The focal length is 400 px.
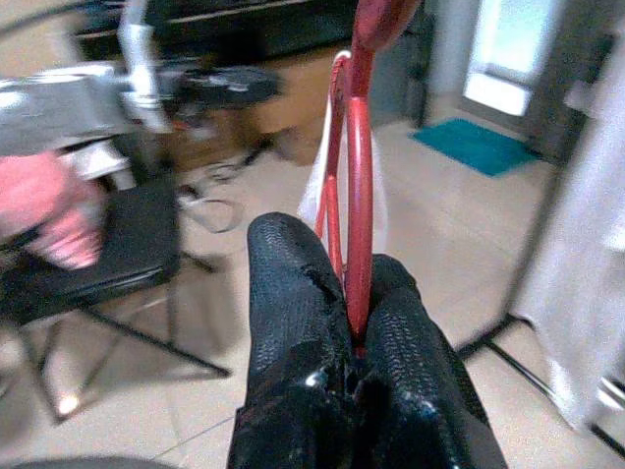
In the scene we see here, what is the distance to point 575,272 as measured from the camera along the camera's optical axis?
2.680 feet

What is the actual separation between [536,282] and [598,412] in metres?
0.320

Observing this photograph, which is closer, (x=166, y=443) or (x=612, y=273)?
(x=612, y=273)

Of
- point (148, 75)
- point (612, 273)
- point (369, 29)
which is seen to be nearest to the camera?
point (369, 29)

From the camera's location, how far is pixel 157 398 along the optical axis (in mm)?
1006

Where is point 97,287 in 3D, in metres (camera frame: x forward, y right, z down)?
(0.830, -0.449, 0.111)

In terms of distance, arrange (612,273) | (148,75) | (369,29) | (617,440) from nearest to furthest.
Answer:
1. (369,29)
2. (148,75)
3. (612,273)
4. (617,440)

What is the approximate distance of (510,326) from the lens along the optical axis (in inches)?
42.64

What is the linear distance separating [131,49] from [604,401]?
117.1 centimetres

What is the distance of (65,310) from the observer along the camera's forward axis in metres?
0.834

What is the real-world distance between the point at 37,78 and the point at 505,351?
109.2 centimetres

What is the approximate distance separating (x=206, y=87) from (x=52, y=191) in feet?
2.158

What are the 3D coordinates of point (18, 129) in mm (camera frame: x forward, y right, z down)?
(325, -242, -86)

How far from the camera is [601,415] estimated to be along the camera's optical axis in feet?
3.014

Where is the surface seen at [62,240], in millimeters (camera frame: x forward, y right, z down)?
(832, -526, 12)

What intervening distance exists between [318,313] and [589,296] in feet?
2.872

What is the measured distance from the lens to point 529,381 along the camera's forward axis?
0.966m

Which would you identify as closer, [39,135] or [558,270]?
[39,135]

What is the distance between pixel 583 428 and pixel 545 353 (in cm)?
16.5

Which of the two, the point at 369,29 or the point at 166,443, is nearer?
the point at 369,29

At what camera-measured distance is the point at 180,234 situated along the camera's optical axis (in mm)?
936

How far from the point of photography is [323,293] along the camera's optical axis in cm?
6.8

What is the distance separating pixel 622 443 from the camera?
869 millimetres
